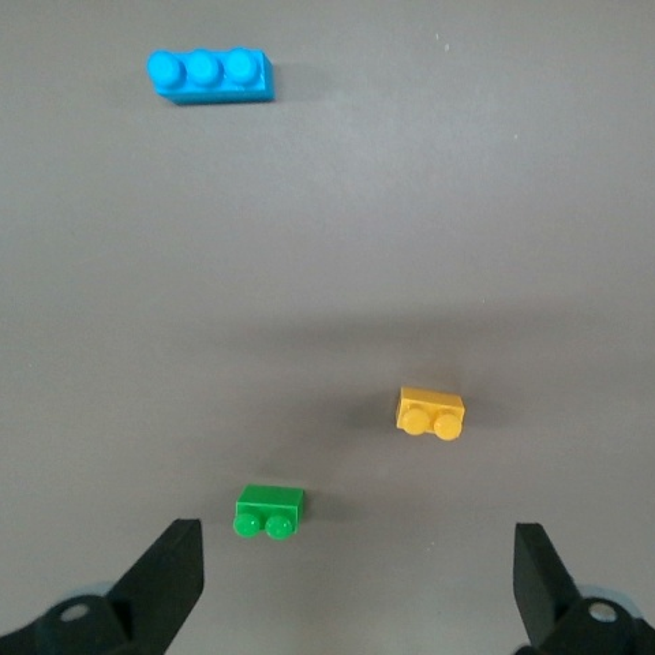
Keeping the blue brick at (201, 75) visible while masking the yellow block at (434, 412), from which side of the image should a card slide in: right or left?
Right.

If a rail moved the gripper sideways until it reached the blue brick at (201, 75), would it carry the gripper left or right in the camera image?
Left.

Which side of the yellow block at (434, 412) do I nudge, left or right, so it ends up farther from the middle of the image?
Left.

